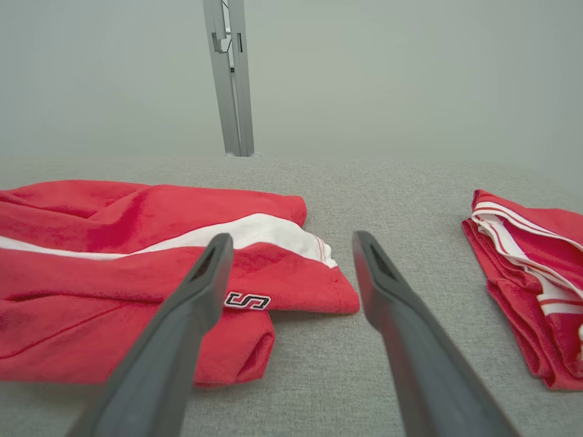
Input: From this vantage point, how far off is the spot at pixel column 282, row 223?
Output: Close to 22.8 cm.
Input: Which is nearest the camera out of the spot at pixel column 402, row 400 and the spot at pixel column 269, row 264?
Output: The spot at pixel column 402, row 400, it seems.
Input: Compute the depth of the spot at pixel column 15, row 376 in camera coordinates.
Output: The spot at pixel column 15, row 376 sits about 13.0 cm away.
